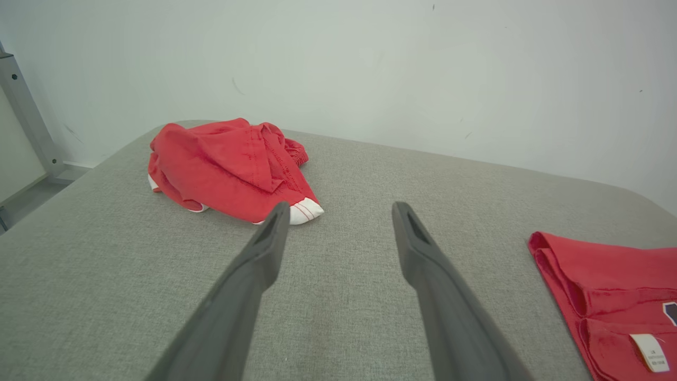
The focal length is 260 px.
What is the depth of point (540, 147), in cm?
63.6
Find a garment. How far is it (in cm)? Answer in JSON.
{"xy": [224, 164], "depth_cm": 24.1}
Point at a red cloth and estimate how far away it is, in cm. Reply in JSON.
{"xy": [612, 282], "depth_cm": 23.4}
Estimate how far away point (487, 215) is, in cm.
31.2
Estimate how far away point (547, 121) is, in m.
0.60
